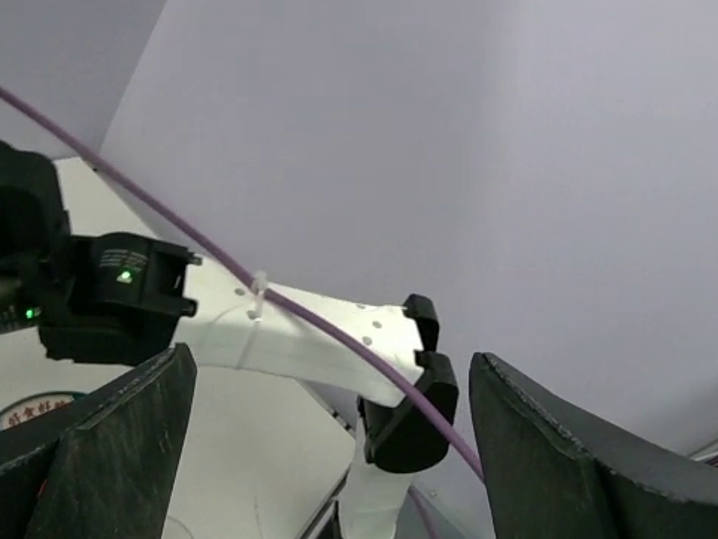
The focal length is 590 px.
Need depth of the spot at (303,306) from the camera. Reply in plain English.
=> 0.409m.
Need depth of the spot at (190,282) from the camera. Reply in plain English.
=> 0.381m.
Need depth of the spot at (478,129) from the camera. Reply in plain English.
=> 0.776m.
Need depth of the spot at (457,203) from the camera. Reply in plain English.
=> 0.818m.
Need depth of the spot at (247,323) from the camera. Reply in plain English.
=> 0.381m.
